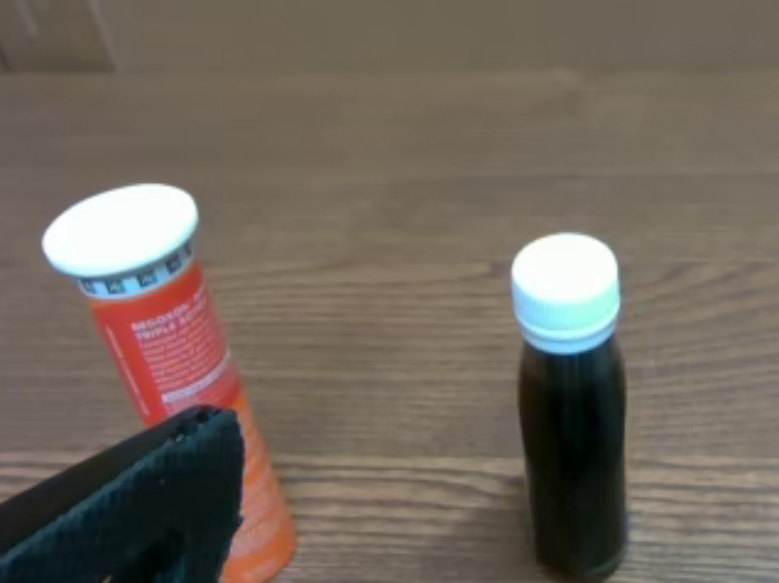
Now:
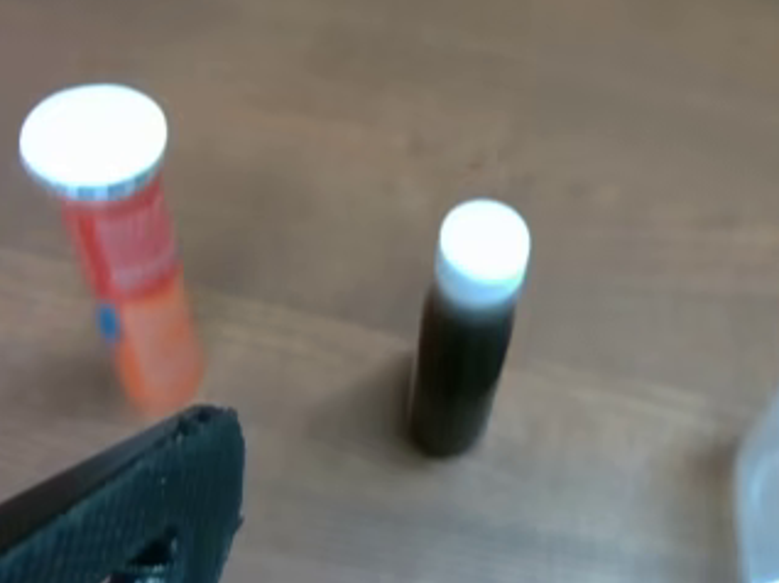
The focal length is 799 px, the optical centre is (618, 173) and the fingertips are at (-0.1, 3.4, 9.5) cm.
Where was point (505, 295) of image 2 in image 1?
[602, 328]
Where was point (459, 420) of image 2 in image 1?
[588, 517]
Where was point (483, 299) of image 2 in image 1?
[577, 337]
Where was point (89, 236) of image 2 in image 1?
[127, 346]
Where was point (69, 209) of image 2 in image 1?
[101, 311]
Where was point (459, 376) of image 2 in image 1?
[570, 438]
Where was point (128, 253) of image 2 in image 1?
[176, 366]
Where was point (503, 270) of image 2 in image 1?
[591, 294]
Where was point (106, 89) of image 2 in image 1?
[132, 188]
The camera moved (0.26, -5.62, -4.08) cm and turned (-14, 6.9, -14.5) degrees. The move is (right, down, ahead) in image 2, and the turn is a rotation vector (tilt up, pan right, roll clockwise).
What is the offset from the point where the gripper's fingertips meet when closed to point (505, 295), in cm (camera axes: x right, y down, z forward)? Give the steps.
Match in image 1: (602, 328)
Lens distortion: small
With the camera's turn undone = (602, 328) rotated by (14, -6.9, 14.5) degrees = (493, 112)
Parallax in y = 112 - 295 = -183 px
Pixels from centre = 112 - 173 = -61 px
Depth = (focal length × move down - pixels from centre × move ahead) / parallax = (799 × (-5.62) - (-61) × (-4.08)) / (-183) = (-4490.38 - 248.88) / (-183) = -4739.26 / (-183) = 25.9 cm
Right of the camera = (x - centre x) × depth / focal length = (505 - 618) × 25.9 / 799 = -3.7 cm
Down from the camera = (y - centre y) × depth / focal length = (295 - 173) × 25.9 / 799 = 4.0 cm
From the fingertips = (right, down, depth) - fingertips = (-3.7, 4.0, 25.9) - (-0.1, 3.4, 9.5) = (-3.6, 0.6, 16.4) cm
Would the fingertips close on that exact spot? no
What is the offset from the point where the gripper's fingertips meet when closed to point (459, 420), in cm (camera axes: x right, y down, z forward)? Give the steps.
Match in image 1: (588, 517)
Lens distortion: small
With the camera's turn undone = (588, 517) rotated by (14, -6.9, 14.5) degrees = (439, 280)
Parallax in y = 280 - 420 = -140 px
Pixels from centre = 280 - 173 = 107 px
Depth = (focal length × move down - pixels from centre × move ahead) / parallax = (799 × (-5.62) - 107 × (-4.08)) / (-140) = (-4490.38 - (-436.56)) / (-140) = -4053.82 / (-140) = 29.0 cm
Right of the camera = (x - centre x) × depth / focal length = (459 - 618) × 29.0 / 799 = -5.8 cm
Down from the camera = (y - centre y) × depth / focal length = (420 - 173) × 29.0 / 799 = 9.0 cm
From the fingertips = (right, down, depth) - fingertips = (-5.8, 9.0, 29.0) - (-0.1, 3.4, 9.5) = (-5.7, 5.6, 19.5) cm
Would the fingertips close on that exact spot? no
